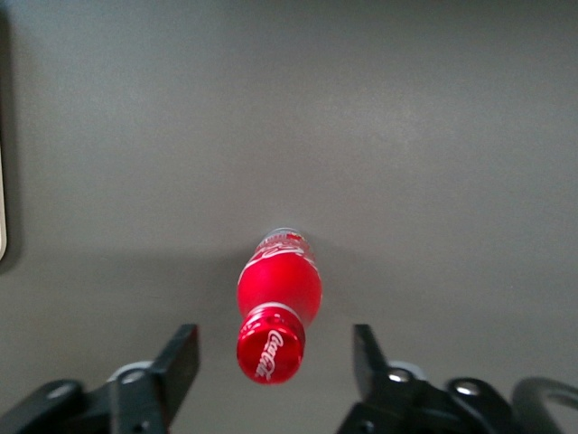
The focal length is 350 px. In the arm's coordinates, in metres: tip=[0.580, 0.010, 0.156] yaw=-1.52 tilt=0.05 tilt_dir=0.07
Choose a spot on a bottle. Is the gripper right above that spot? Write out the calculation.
Bottle: pixel (280, 282)
Where the gripper would land: (271, 337)
Gap right in the image: about 0.003 m
Gap up in the image: about 0.015 m
Image right, in the arm's axes = (cos(yaw), sin(yaw)) = (cos(-1.52), sin(-1.52)) = (0.051, -0.999)
Image up, in the arm's axes = (-sin(yaw), cos(yaw)) = (0.999, 0.051)
Move = gap right * image right + gap up * image up = 0.003 * (0.051, -0.999) + 0.015 * (0.999, 0.051) = (0.015, -0.002) m
New position = tip + move = (0.580, 0.010) + (0.015, -0.002) = (0.595, 0.008) m
Length of the move = sqrt(0.015^2 + (-0.002)^2) = 0.015 m
Lined up (within 0.02 m)? 0.015 < 0.02, so yes
